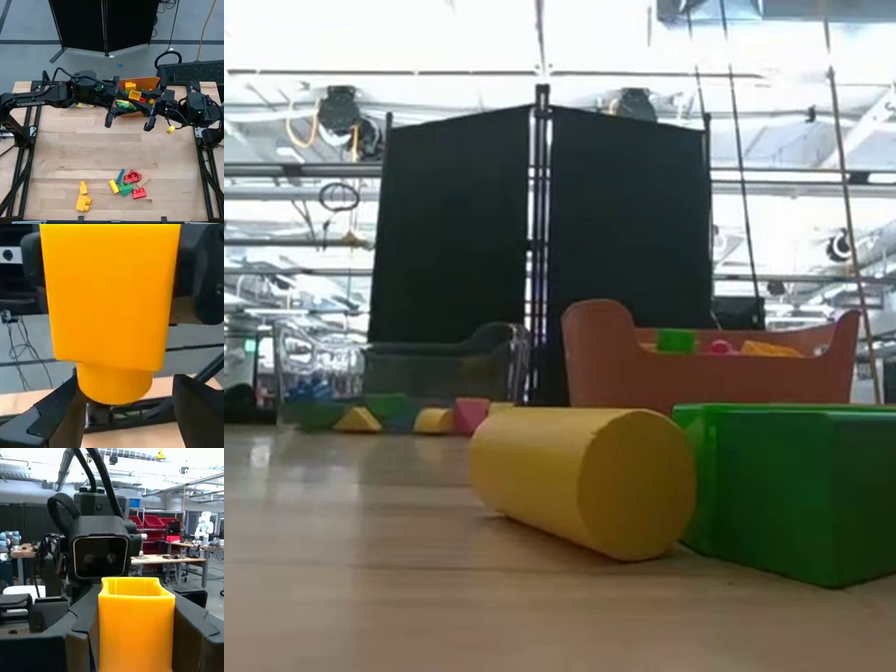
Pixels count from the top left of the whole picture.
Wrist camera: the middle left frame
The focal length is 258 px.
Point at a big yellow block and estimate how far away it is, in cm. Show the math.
Position in the image: (110, 282)
Edges: (49, 308), (169, 306)
Apparent span = √((169 - 49)² + (308 - 306)²) = 120 px
Actual span ≈ 3.2 cm
Distance from the camera = focal length × actual span / apparent span = 258 × 3.2 / 120 = 6.9 cm
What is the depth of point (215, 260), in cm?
11.7
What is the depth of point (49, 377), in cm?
215.3
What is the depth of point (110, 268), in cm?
6.3
